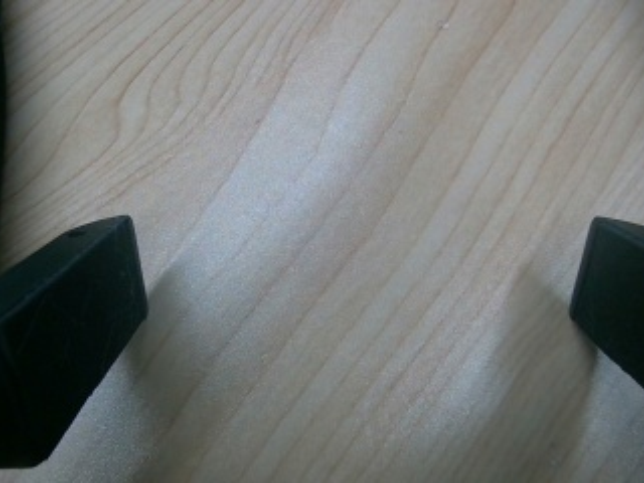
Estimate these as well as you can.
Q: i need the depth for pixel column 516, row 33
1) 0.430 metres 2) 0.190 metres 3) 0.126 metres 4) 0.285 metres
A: 3)
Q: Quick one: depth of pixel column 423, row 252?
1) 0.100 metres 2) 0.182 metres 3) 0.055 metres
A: 1)
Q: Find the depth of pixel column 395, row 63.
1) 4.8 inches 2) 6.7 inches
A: 1)
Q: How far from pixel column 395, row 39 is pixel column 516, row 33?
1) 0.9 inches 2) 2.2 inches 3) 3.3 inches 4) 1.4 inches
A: 4)
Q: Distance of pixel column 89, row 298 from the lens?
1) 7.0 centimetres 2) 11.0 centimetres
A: 1)
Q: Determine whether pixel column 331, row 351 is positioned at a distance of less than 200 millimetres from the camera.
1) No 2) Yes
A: 2)
